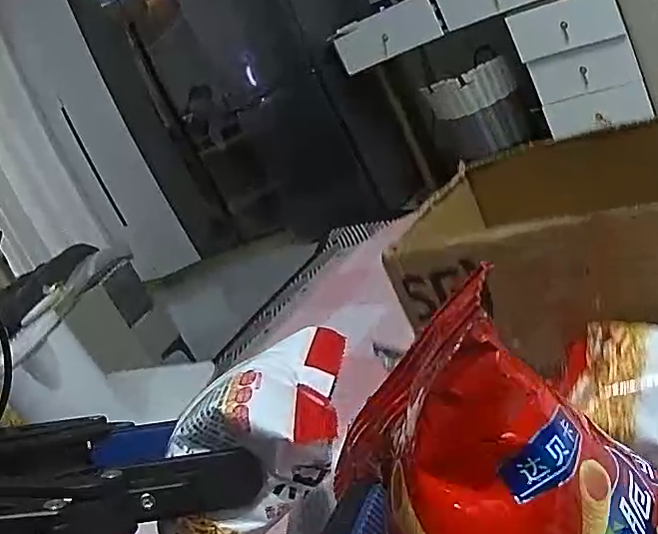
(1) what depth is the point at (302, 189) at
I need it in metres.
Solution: 2.93 meters
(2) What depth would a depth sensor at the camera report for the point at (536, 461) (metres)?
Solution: 0.09 meters
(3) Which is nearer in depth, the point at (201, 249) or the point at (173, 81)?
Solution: The point at (173, 81)
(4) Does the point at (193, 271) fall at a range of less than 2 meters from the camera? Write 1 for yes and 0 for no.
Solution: 0
